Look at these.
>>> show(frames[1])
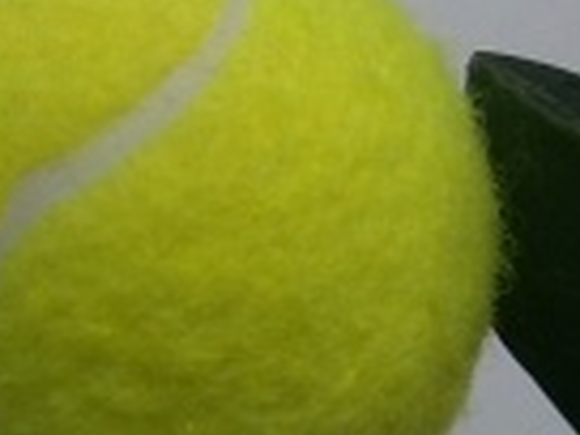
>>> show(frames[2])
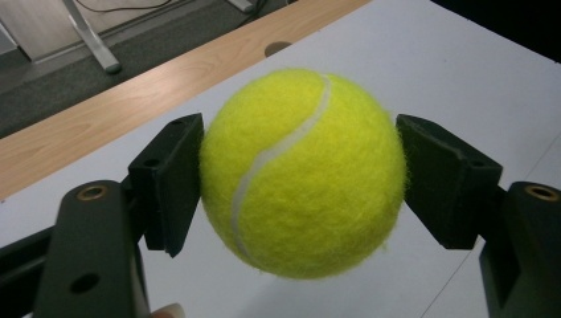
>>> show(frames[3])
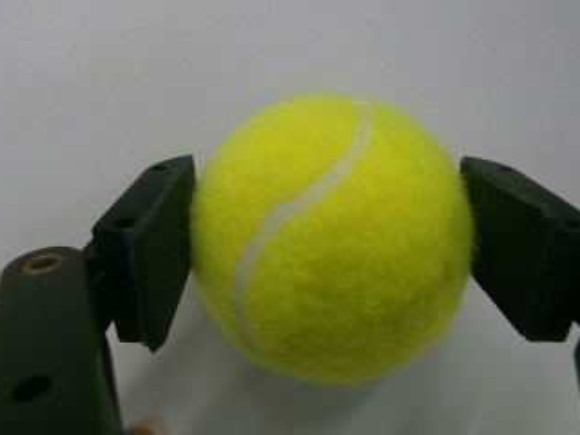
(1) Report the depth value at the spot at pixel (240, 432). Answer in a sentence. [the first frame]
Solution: The distance between the lens and the spot at pixel (240, 432) is 8.0 cm.
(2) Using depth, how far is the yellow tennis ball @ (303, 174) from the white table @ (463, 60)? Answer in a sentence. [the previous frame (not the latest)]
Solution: A string stretched from the yellow tennis ball @ (303, 174) to the white table @ (463, 60) would measure 40.6 cm.
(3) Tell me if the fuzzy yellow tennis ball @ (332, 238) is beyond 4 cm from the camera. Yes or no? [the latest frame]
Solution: Yes
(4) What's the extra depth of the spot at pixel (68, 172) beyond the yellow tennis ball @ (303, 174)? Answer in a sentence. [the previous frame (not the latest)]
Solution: The depth gap between the yellow tennis ball @ (303, 174) and the farther spot at pixel (68, 172) is 19.5 cm.
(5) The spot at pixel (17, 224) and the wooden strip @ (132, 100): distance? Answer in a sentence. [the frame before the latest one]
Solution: Between the spot at pixel (17, 224) and the wooden strip @ (132, 100), the distance is 17.4 cm.
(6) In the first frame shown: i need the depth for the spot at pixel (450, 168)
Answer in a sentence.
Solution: The z-distance from the camera to the spot at pixel (450, 168) is 9.2 cm.
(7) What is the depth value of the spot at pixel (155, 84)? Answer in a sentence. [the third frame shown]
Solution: Relative to the camera, the spot at pixel (155, 84) sits at a depth of 14.6 cm.
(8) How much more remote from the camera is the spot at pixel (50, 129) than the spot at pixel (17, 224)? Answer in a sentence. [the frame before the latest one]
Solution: The extra depth of the spot at pixel (50, 129) over the spot at pixel (17, 224) is 8.3 cm.
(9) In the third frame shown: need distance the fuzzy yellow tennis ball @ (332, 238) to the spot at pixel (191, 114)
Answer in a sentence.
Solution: Between the fuzzy yellow tennis ball @ (332, 238) and the spot at pixel (191, 114), the distance is 9.1 cm.
